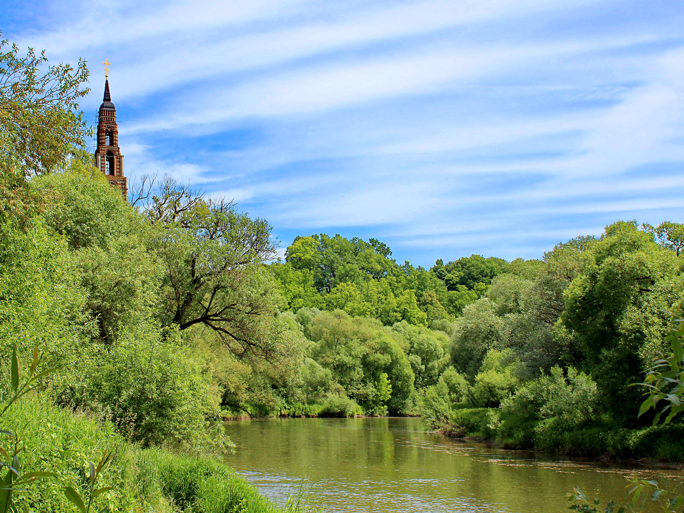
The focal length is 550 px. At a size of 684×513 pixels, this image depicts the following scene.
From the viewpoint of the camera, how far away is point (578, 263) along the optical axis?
119ft

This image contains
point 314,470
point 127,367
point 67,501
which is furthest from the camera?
point 314,470

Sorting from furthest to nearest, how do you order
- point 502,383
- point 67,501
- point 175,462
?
point 502,383 → point 175,462 → point 67,501

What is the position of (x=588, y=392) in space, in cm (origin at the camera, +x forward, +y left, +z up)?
(2745, -1234, -681)

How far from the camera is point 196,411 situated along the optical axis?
677 inches

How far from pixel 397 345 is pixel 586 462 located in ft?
147

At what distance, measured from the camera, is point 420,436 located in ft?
126

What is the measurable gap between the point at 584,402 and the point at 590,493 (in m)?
11.0

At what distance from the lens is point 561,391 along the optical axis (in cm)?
2860

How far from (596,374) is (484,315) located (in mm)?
21744

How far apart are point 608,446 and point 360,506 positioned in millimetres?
14690

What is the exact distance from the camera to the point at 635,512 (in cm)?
270

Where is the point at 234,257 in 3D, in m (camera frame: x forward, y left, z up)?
(27.93, 5.37, -0.03)

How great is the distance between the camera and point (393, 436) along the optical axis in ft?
127

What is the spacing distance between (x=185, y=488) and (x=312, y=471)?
11.2 metres

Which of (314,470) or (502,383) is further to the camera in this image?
(502,383)

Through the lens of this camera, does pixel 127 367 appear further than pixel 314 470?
No

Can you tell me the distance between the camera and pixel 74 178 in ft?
90.7

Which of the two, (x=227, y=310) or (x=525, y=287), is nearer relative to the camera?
(x=227, y=310)

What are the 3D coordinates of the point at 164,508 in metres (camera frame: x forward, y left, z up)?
(10.92, 3.48, -4.94)

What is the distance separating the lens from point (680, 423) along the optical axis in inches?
844

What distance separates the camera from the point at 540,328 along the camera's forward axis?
34.9 meters

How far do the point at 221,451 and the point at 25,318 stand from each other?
1366 cm
